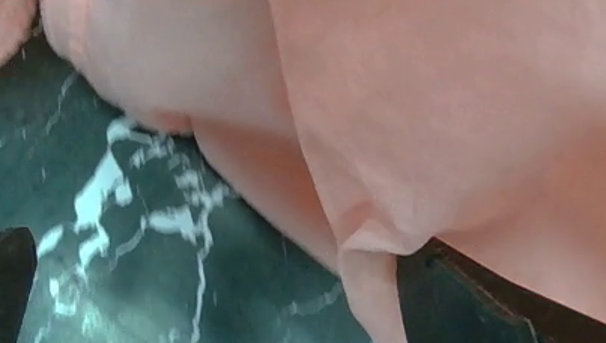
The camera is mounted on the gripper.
From the viewpoint of this shot, is the spot at pixel (x=26, y=145) under 11 centimeters away? (yes/no)
No.
Looking at this photo, what's the depth of the spot at pixel (x=72, y=121)?
24.1 centimeters.
Measure the spot at pixel (x=116, y=273) to the spot at pixel (x=203, y=217), straight line.
3.9 centimeters.
Who is nearer to the camera, the spot at pixel (x=502, y=136) or the spot at pixel (x=203, y=217)?
The spot at pixel (x=502, y=136).
please estimate depth for the spot at pixel (x=116, y=273)
24.3 centimeters.
Need depth of the spot at pixel (x=116, y=146) from the camera.
24.3 centimeters.
